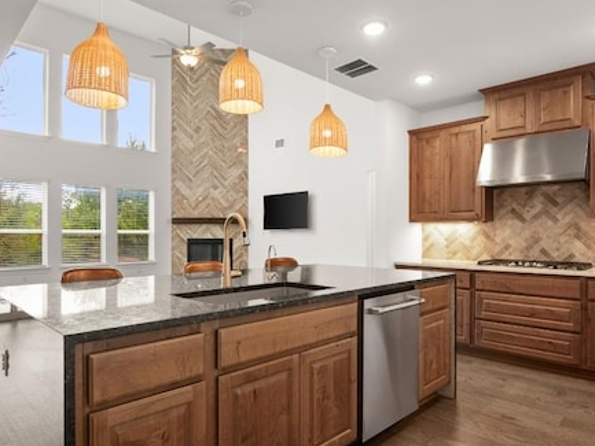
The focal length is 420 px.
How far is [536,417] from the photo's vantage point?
2753mm

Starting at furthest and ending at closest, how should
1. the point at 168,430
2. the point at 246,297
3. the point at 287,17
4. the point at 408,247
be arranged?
1. the point at 408,247
2. the point at 287,17
3. the point at 246,297
4. the point at 168,430

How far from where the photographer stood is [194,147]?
859cm

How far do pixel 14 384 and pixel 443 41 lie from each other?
3477mm

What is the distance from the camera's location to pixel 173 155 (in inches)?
329

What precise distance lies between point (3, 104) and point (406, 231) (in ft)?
21.0

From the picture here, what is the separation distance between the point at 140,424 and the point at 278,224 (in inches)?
214

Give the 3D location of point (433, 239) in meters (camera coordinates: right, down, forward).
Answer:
(1.65, 0.20, 5.15)

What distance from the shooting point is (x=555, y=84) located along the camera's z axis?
3961 millimetres

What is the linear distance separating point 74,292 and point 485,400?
280cm

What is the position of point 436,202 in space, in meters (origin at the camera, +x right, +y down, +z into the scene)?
(1.56, -0.23, 4.78)

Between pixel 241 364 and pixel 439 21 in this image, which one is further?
pixel 439 21

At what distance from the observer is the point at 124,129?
7858mm

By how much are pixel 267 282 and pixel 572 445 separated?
196 centimetres

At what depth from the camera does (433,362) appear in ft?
9.37

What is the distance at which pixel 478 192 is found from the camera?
14.6 feet

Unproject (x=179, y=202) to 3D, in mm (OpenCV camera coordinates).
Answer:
(-2340, -402, 8358)

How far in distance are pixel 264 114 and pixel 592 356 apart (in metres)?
5.67

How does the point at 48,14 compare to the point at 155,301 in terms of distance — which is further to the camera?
the point at 48,14

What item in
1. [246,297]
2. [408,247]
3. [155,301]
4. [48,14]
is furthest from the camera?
[48,14]

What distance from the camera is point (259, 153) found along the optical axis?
7319 millimetres

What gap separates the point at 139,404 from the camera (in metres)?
1.34
